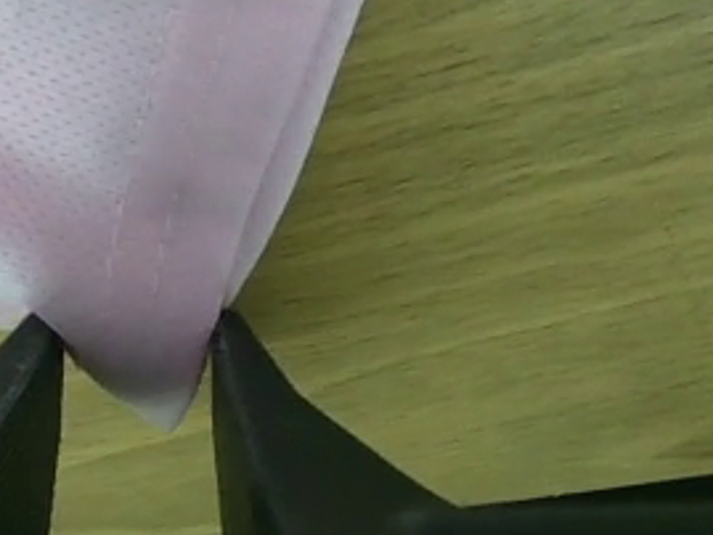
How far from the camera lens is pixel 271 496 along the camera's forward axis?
84 mm

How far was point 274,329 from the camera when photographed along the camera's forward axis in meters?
0.151

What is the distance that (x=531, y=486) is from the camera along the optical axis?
181 millimetres

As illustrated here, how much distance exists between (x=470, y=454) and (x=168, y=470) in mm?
50

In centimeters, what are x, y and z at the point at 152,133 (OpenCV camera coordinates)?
(-2.4, -1.6, 12.0)

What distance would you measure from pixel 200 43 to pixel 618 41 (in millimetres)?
46

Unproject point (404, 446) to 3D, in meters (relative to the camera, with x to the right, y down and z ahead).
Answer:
(0.007, 0.028, 0.172)

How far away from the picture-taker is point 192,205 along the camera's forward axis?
0.423 feet

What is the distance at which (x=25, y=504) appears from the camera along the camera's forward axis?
10.2cm

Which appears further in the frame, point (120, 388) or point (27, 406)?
point (120, 388)

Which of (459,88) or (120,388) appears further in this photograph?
(120,388)

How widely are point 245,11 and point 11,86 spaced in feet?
0.092

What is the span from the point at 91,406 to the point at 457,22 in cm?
8.7

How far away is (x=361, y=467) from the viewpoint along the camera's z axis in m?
0.092

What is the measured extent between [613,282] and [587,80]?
0.034 m

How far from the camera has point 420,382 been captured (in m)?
0.160

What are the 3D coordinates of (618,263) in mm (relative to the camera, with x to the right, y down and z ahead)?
(33, -1, 143)

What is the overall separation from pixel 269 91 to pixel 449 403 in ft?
0.217

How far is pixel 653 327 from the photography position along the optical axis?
15.3 cm

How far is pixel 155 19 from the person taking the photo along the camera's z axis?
0.359ft
